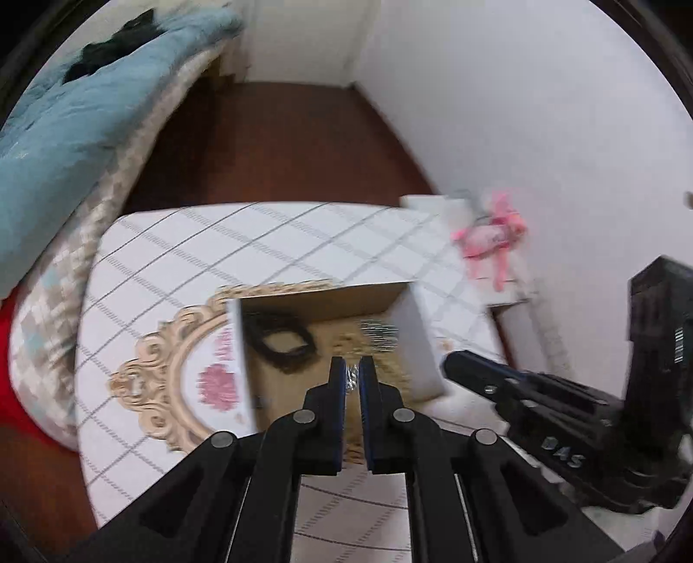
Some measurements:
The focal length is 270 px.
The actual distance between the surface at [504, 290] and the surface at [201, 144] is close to 1440 mm.
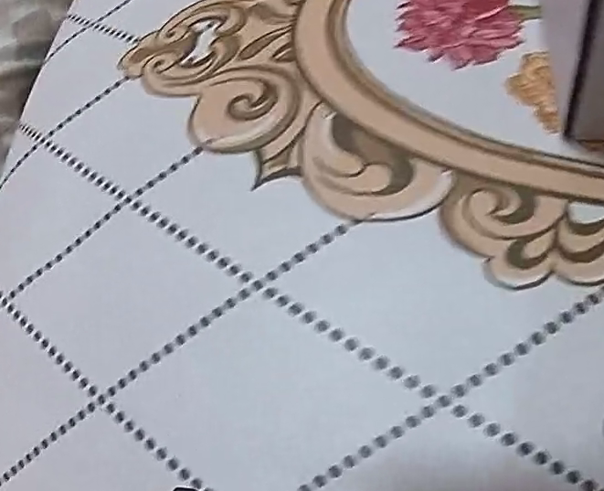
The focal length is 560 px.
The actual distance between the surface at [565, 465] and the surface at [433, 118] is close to 110 mm.
